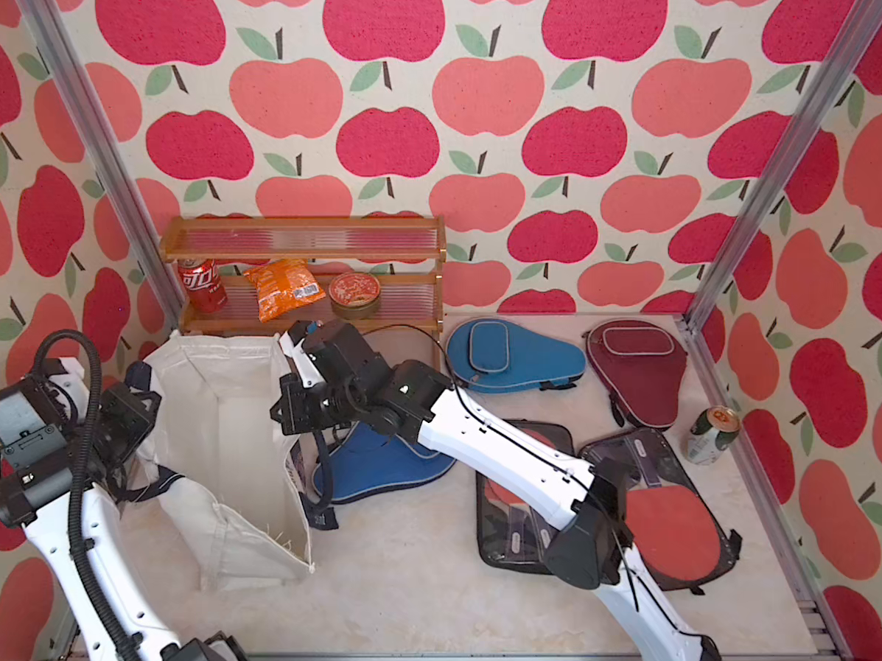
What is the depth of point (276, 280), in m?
1.009
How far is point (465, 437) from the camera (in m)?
0.563
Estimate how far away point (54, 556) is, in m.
0.445
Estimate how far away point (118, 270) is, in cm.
101.5
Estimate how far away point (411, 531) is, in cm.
91.7
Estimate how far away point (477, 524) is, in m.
0.901
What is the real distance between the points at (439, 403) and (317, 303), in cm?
52.0
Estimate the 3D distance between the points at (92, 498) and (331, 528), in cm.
47.3
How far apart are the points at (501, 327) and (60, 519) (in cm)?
88.2
